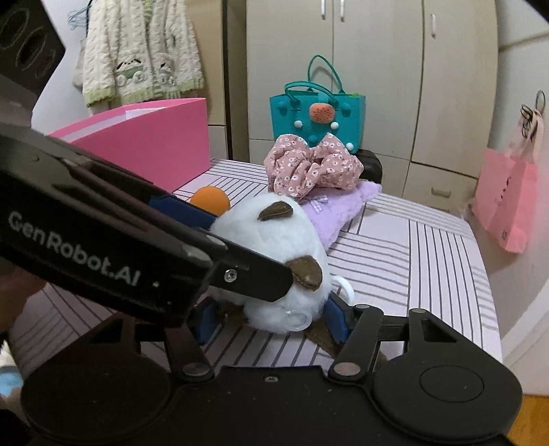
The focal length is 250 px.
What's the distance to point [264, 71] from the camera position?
87.4 cm

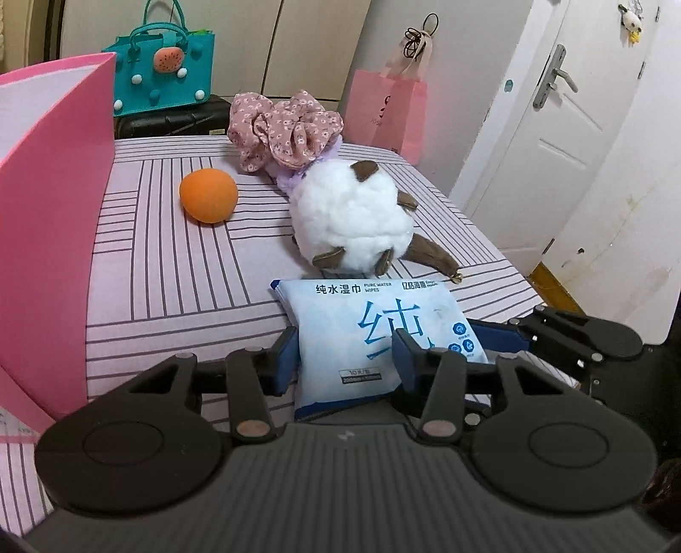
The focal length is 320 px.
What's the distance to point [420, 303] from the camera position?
18.5 cm

